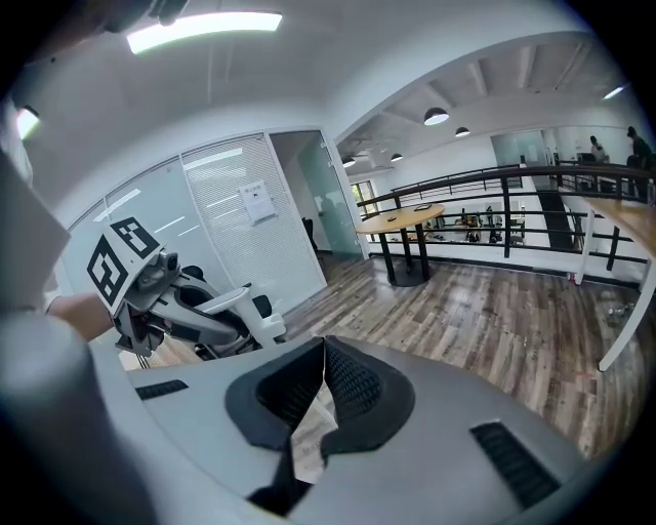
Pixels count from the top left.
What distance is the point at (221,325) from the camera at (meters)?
About 0.15 m.
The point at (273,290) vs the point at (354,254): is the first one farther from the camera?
Nope
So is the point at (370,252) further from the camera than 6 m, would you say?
Nope
